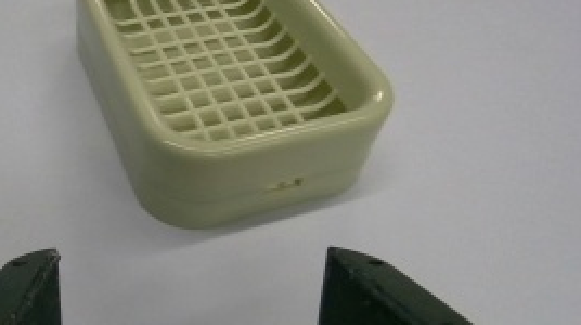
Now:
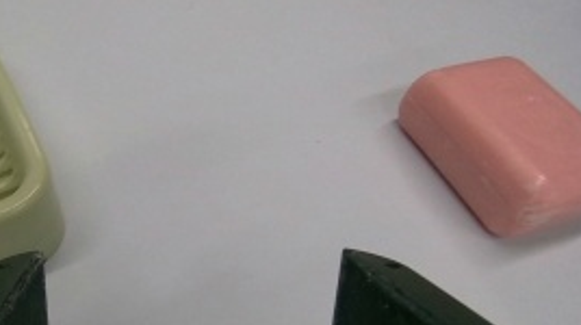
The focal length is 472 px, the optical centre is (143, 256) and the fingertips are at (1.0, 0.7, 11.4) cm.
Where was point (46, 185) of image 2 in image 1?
[387, 103]
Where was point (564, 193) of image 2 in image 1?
out of view
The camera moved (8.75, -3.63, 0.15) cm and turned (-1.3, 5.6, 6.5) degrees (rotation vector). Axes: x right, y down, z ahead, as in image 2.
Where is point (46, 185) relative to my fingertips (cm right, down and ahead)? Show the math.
In image 1: (387, 103)
Lens distortion: small
Corrected for the turn = (387, 103) rotated by (1.3, -5.6, -6.5) degrees = (314, 75)
Parallax in x = 314 - 46 = 268 px
Pixels from centre = 314 - 143 = 171 px
Depth = (focal length · move right - pixels from centre · move ahead) / parallax = (472 · 8.75 - 171 · 0.15) / 268 = (4130 - 25.65) / 268 = 4104.35 / 268 = 15.3 cm
Right of the camera = (x - centre x) · depth / focal length = (46 - 143) · 15.3 / 472 = -3.1 cm
Down from the camera = (y - centre y) · depth / focal length = (185 - 256) · 15.3 / 472 = -2.3 cm
From the fingertips = (right, down, depth) - fingertips = (-3.1, -2.3, 15.3) - (1.0, 0.7, 11.4) = (-4.1, -3.0, 3.9) cm
Between the fingers? no
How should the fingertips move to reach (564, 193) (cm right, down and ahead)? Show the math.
In image 1: out of view, so can't triangulate
Depth ≈ 16.8 cm
Right of the camera ≈ 15.2 cm
Down from the camera ≈ -2.2 cm
From the fingertips = (right, down, depth) - fingertips = (15.2, -2.2, 16.8) - (1.0, 0.7, 11.4) = (14.2, -2.9, 5.4) cm
Between the fingers? no
